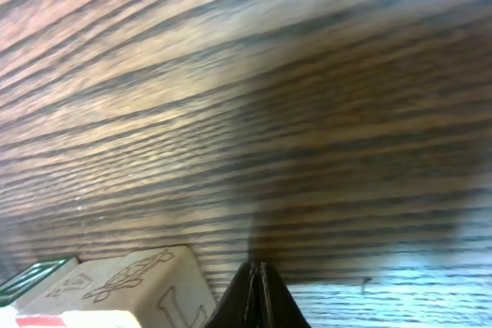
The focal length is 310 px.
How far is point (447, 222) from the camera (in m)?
0.075
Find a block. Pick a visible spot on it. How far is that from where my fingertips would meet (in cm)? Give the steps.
Where the fingertips would meet: at (255, 279), depth ~ 9.5 cm
Block: at (137, 295), depth ~ 8.7 cm
Ahead = object depth - fingertip depth = 8.7 - 9.5 = -0.8 cm
Right of the fingertips ~ -3.4 cm
Down from the fingertips ~ 0.2 cm
Distance = sqrt(ahead**2 + right**2 + down**2) = sqrt((-0.8)**2 + (-3.4)**2 + 0.2**2) = 3.5 cm
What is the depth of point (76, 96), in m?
0.098
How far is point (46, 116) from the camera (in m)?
0.106
